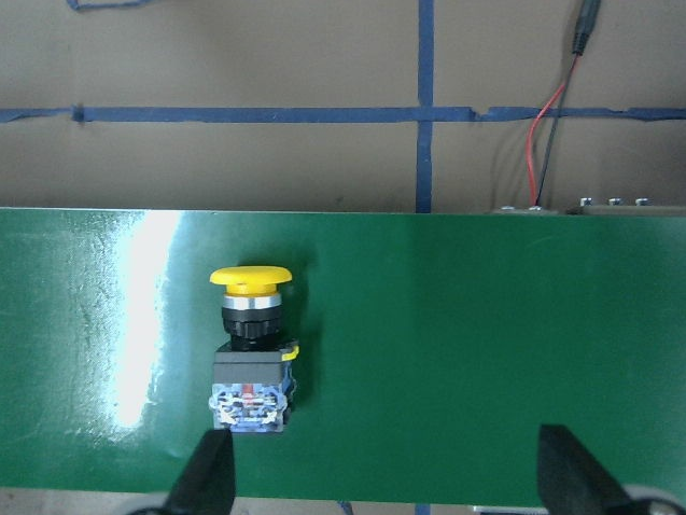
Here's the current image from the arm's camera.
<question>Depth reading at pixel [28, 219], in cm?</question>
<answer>27.3 cm.</answer>
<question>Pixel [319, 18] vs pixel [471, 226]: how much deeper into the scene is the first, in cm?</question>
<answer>8.0 cm.</answer>
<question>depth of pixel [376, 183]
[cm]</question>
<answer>33.4 cm.</answer>
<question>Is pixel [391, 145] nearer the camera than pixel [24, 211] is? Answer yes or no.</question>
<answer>No.</answer>
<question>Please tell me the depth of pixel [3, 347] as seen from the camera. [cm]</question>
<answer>27.3 cm.</answer>
